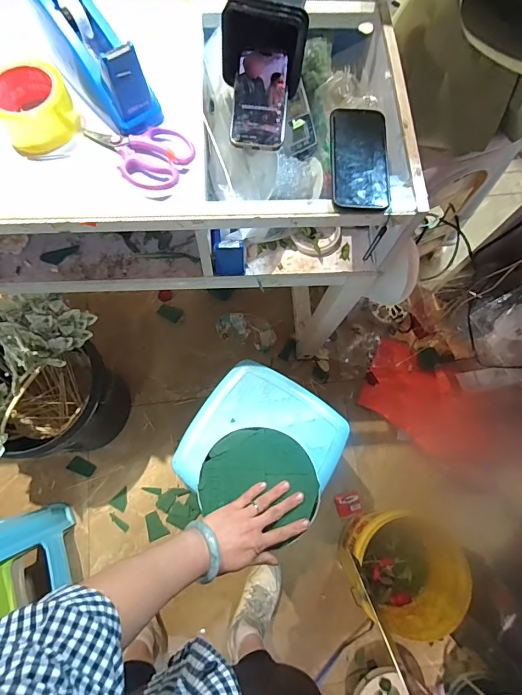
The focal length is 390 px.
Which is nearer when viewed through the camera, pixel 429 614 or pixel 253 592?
pixel 429 614

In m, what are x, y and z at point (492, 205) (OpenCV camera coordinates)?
(0.884, -0.546, 1.504)

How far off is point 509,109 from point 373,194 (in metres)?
0.491

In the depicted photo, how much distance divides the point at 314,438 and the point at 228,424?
0.552 feet

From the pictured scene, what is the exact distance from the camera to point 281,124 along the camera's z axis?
0.533 meters

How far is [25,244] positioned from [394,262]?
623 millimetres

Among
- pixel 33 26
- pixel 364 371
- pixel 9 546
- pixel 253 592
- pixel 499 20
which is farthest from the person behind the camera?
pixel 364 371

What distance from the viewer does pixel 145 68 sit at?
604 millimetres

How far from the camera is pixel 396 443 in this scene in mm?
1195

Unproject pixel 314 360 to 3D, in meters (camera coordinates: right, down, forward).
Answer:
(0.166, 0.042, 1.231)

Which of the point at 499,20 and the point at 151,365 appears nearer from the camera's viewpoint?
the point at 499,20

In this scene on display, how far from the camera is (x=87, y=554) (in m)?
1.064

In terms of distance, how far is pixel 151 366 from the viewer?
49.60 inches

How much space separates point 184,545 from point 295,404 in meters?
0.385

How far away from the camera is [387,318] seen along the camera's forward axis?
1.226m

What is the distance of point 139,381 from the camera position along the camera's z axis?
4.019 ft

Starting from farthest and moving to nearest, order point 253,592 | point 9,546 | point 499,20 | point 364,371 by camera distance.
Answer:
point 364,371
point 253,592
point 9,546
point 499,20

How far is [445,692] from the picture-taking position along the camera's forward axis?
3.313ft

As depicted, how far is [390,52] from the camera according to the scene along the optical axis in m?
0.602

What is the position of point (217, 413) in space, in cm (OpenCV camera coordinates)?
(-8.5, 12.7, 76.2)

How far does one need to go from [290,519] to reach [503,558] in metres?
0.736

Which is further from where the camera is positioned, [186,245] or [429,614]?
[429,614]

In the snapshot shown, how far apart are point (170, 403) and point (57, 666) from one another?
0.955 m
